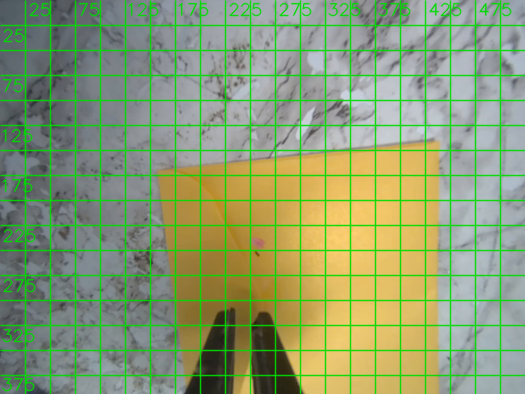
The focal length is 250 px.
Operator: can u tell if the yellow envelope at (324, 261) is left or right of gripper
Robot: right
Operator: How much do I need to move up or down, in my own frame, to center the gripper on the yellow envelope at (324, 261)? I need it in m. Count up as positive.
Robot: 0.017
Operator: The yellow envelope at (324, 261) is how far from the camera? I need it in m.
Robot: 0.098
